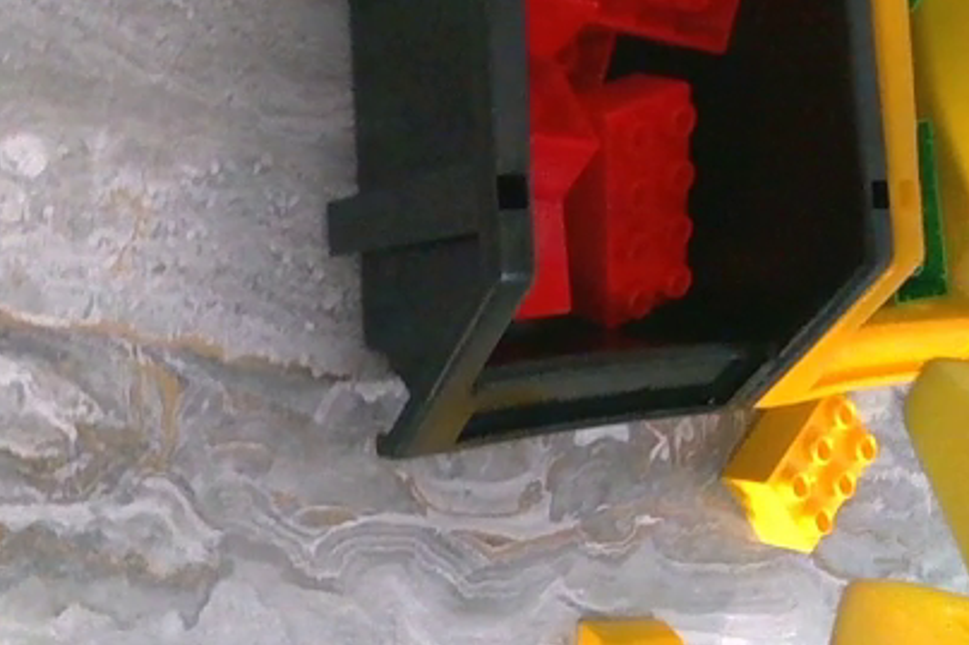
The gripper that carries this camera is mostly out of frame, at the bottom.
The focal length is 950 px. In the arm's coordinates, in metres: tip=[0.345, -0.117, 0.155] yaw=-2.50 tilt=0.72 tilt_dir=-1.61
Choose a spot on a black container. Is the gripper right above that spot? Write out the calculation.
Black container: pixel (790, 200)
Where the gripper would land: (105, 490)
Error right in the picture ≈ 0.161 m
Error up in the picture ≈ 0.072 m
Picture right, in the arm's axes = (cos(yaw), sin(yaw)) = (cos(-2.50), sin(-2.50)) = (-0.801, -0.598)
Picture up, in the arm's axes = (-sin(yaw), cos(yaw)) = (0.598, -0.801)
Move = error right * picture right + error up * picture up = 0.161 * (-0.801, -0.598) + 0.072 * (0.598, -0.801) = (-0.086, -0.154) m
New position = tip + move = (0.345, -0.117) + (-0.086, -0.154) = (0.259, -0.271) m
Length of the move = sqrt((-0.086)^2 + (-0.154)^2) = 0.176 m
Lined up (within 0.02 m)? 0.176 >= 0.02, so no
